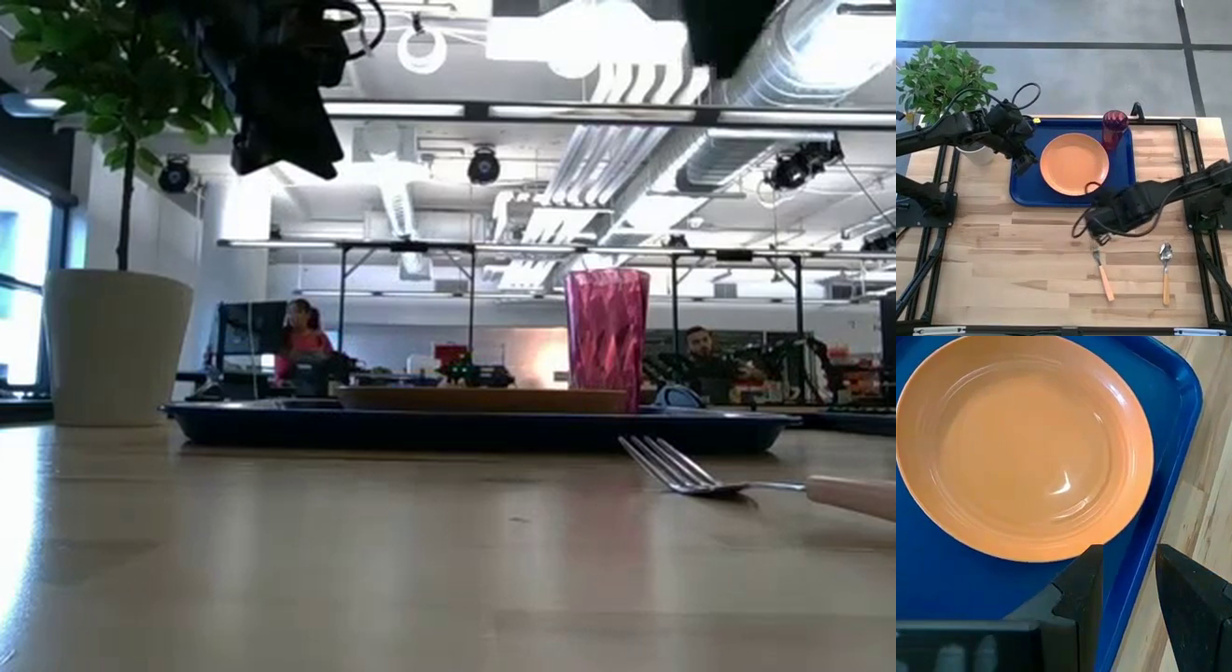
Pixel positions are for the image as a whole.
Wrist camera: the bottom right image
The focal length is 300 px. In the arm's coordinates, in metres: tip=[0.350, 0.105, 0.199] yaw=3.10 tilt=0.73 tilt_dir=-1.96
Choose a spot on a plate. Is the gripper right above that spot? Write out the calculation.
Plate: pixel (1024, 442)
Going straight down, the gripper lands at: (1054, 591)
Offset right in the image ≈ -0.043 m
Offset up in the image ≈ 0.151 m
Image right, in the arm's axes = (cos(yaw), sin(yaw)) = (cos(3.10), sin(3.10)) = (-0.999, 0.042)
Image up, in the arm's axes = (-sin(yaw), cos(yaw)) = (-0.042, -0.999)
Move = offset right × image right + offset up × image up = -0.043 × (-0.999, 0.042) + 0.151 × (-0.042, -0.999) = (0.037, -0.153) m
New position = tip + move = (0.350, 0.105) + (0.037, -0.153) = (0.387, -0.048) m
Length of the move = √(0.037² + (-0.153)²) = 0.157 m
Lined up (within 0.02 m)? 0.157 ≥ 0.02, so no
